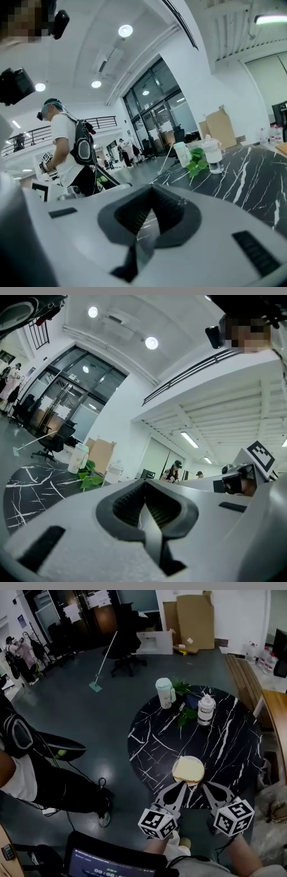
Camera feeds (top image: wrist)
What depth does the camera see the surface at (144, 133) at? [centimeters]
472.5
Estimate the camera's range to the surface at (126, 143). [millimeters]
4466
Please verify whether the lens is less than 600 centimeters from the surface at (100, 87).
Yes
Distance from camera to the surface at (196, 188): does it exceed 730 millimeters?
No
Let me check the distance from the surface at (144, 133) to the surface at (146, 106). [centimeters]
149.8
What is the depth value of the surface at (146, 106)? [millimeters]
4194
